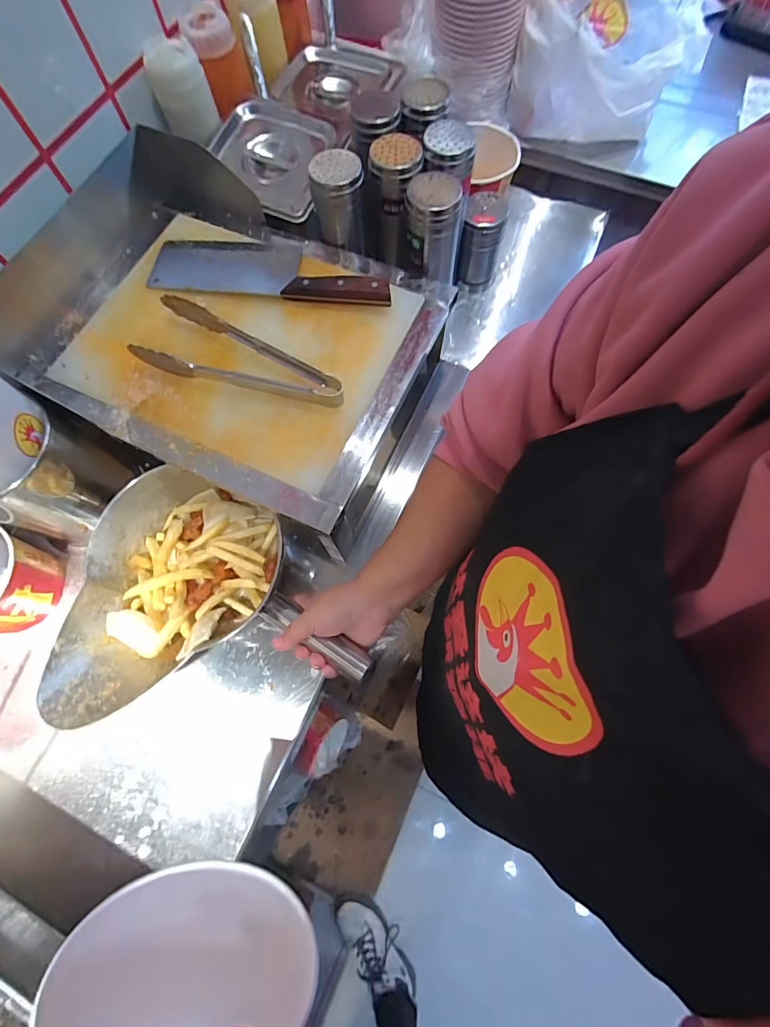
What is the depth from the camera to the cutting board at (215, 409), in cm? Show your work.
Opposite edges: (111, 290), (368, 407)
Real size across the view ≈ 32.2 cm
Size in the image = √((368 - 111)² + (407 - 290)²) = 282 px
Focal length ≈ 420 px
Depth = focal length × real size / size in the image = 420 × 32.2 / 282 = 48.0 cm
